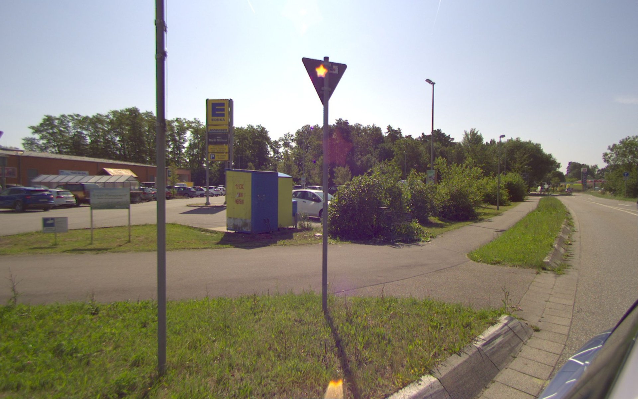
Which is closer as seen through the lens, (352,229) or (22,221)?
(352,229)

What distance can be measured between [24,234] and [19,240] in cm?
98

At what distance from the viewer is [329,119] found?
3878mm

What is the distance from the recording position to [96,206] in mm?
9423

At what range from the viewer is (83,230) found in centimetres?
1134

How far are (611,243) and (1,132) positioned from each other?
1644 centimetres

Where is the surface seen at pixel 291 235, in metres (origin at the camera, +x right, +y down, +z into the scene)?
(-0.78, 1.33, 11.38)

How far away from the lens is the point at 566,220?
1429cm

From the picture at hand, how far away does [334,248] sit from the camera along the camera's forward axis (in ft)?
30.2

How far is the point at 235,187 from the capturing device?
37.3 feet

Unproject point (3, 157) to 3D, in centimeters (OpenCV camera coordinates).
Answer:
(-3376, -404, 3578)

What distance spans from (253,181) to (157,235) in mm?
3504

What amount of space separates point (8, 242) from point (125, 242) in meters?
3.02

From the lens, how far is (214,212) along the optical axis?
19.8 m

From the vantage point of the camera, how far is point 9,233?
433 inches

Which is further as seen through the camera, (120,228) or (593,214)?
(593,214)

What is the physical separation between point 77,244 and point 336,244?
7318 millimetres

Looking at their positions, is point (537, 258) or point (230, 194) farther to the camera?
point (230, 194)

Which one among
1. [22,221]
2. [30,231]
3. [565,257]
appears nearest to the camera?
[565,257]

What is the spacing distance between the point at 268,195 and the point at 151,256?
4477mm

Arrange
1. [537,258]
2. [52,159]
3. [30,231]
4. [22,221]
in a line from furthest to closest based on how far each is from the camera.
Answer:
[52,159] → [22,221] → [30,231] → [537,258]

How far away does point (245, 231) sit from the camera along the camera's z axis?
1109 cm

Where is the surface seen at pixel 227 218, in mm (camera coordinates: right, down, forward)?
(-3086, 767, 11640)
